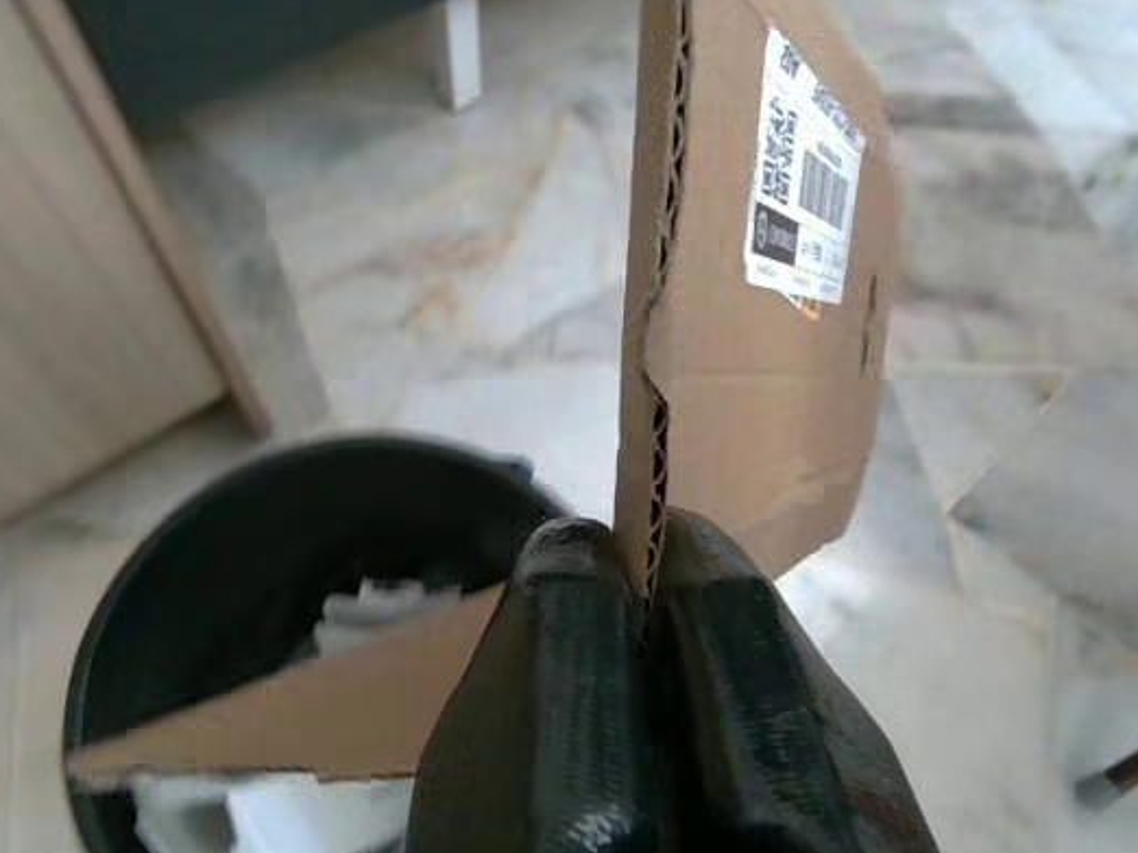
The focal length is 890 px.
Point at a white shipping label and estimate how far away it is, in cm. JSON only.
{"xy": [809, 155], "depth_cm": 16.7}
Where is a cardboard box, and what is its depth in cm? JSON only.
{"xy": [766, 199], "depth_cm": 15.0}
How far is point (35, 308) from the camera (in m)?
0.560
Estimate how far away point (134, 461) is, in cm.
81.3
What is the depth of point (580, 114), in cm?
100.1
